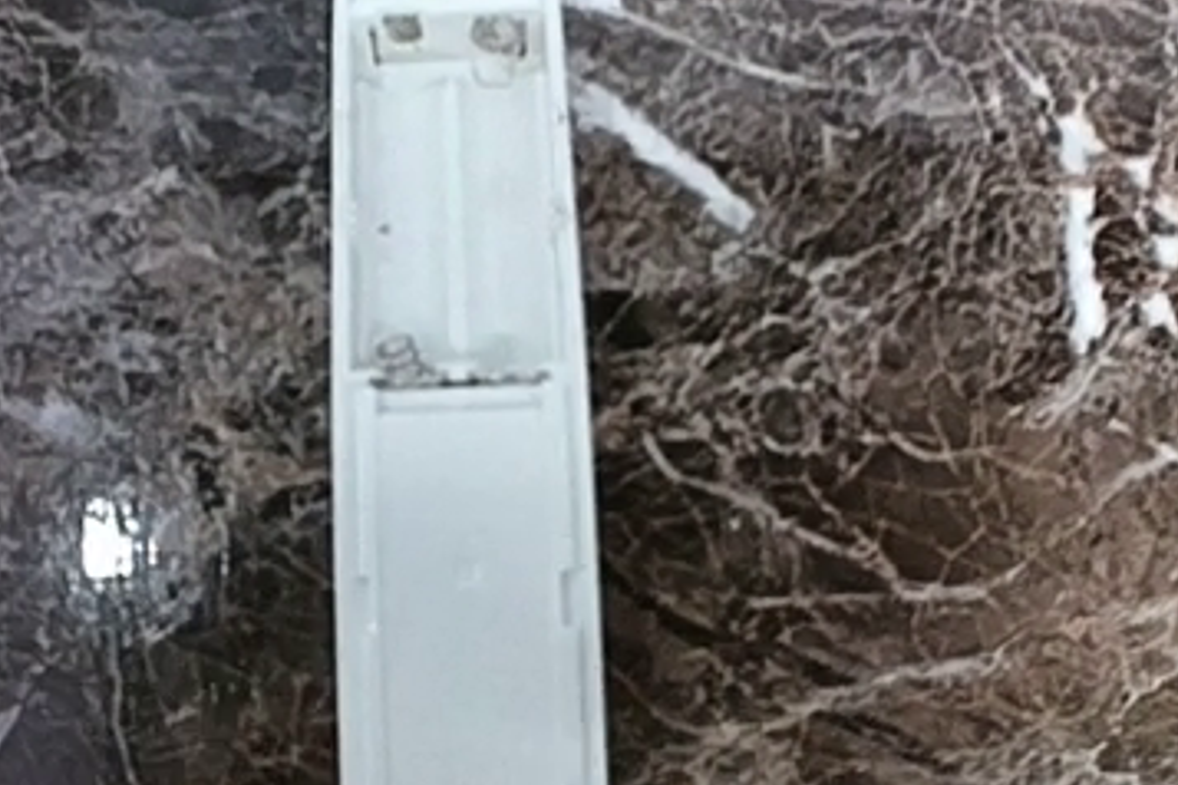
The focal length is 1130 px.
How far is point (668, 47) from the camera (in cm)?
16.3
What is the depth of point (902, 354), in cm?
15.0
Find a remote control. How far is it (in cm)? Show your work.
Pixel: (473, 601)
Opposite edges: (335, 523), (595, 513)
Size in pixels = √((595 - 335)² + (523 - 513)²) = 260 px
True size ≈ 2.9 cm
Distance = focal length · true size / size in pixels = 1130 · 2.9 / 260 = 12.6 cm
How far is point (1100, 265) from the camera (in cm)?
15.3
